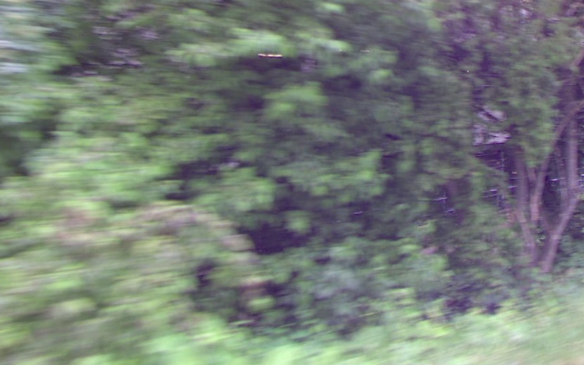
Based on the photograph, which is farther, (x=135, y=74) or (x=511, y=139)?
(x=511, y=139)

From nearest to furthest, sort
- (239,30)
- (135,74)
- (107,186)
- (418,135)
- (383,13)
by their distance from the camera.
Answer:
1. (107,186)
2. (239,30)
3. (383,13)
4. (135,74)
5. (418,135)

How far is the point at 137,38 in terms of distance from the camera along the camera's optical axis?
6.15m

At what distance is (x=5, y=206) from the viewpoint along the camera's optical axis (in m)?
4.21

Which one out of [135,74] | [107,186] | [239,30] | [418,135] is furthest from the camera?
[418,135]

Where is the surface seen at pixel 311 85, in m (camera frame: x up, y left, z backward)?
(0.75, -0.16, -5.62)

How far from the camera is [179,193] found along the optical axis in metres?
5.78

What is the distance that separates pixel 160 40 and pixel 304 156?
1495 millimetres

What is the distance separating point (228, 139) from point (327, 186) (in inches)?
38.6

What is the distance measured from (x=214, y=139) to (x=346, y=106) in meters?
1.23

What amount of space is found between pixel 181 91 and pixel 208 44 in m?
1.00

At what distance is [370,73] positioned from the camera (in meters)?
6.21

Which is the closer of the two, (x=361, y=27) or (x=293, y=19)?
(x=293, y=19)

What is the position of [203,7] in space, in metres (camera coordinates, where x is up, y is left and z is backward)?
(1.35, 0.70, -5.65)

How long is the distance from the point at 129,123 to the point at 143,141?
0.16 m

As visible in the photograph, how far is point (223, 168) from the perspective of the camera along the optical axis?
602 centimetres

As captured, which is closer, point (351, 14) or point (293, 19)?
point (293, 19)

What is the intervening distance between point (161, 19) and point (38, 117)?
40.8 inches

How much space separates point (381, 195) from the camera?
6839mm

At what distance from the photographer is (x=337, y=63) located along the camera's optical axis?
17.3 ft

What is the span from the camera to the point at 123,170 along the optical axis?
4920mm

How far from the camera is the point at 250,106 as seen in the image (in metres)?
5.63

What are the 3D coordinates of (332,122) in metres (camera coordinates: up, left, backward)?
(0.55, -0.38, -6.62)
